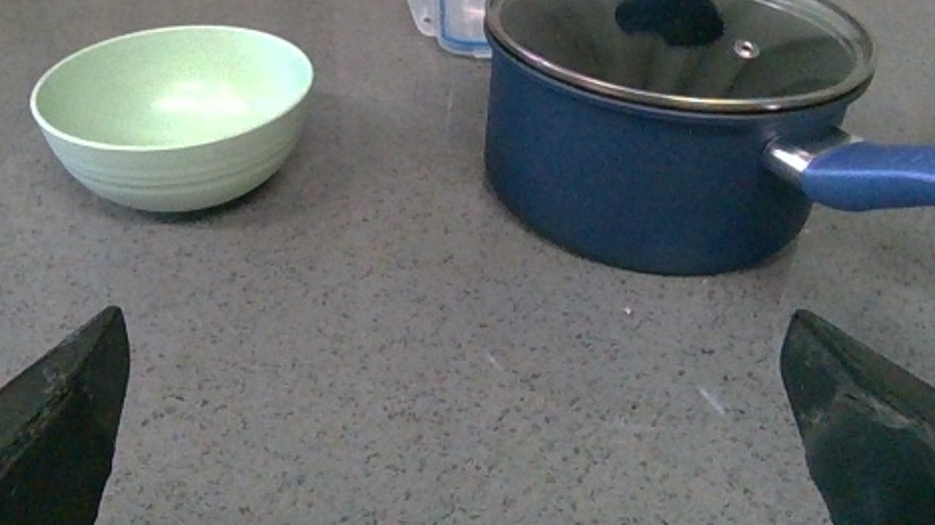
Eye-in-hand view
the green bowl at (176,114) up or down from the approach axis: Down.
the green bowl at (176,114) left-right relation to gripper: Left.
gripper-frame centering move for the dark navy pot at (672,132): Right by 4.2 inches, down by 3.0 inches.
